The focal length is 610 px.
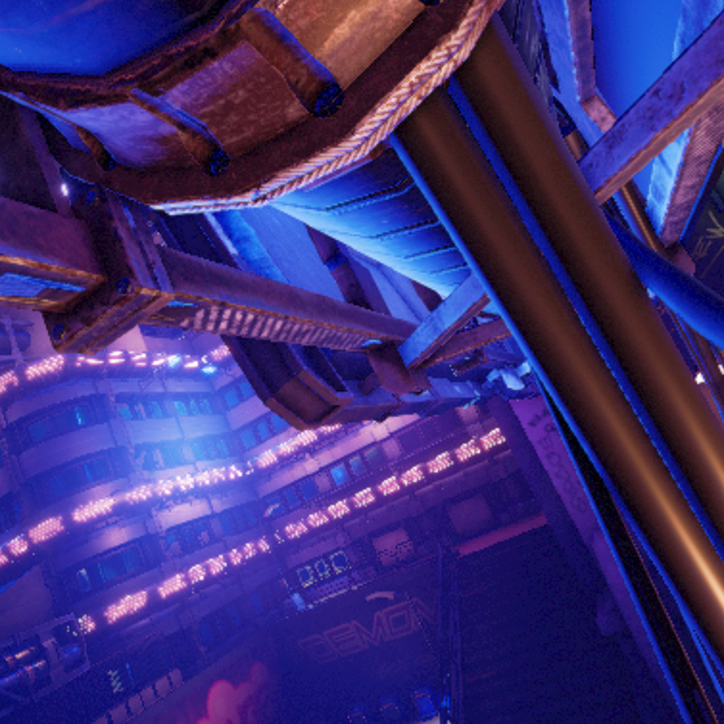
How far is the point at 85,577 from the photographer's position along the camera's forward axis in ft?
92.9

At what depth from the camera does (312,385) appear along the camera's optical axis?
4108 millimetres

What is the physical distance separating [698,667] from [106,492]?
80.1 ft

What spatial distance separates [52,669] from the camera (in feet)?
68.0

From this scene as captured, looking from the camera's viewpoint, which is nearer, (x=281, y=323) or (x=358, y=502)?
(x=281, y=323)

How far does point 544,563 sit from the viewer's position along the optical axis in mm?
26868

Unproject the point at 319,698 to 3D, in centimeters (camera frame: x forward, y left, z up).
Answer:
(3238, 239, -1760)

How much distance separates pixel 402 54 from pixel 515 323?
930 millimetres

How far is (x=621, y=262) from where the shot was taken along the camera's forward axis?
1.93m

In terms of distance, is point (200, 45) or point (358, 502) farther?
point (358, 502)

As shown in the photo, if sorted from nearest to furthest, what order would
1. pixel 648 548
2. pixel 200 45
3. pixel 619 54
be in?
pixel 200 45, pixel 648 548, pixel 619 54

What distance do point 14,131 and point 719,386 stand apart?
5447mm

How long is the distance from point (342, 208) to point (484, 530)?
34.3 metres

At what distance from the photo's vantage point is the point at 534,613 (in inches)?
992

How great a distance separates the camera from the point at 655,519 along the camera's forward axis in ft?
7.15

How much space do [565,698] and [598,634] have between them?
2526mm

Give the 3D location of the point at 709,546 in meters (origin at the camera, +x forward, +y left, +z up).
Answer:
(2.25, -1.18, -0.63)

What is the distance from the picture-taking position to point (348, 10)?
4.16ft

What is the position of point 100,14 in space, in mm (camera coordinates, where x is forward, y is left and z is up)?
(1089, 487, 644)

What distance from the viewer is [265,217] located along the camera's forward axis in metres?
5.63

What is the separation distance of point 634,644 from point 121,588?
2117 centimetres

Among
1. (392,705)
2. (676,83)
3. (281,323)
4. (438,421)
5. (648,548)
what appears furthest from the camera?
(438,421)
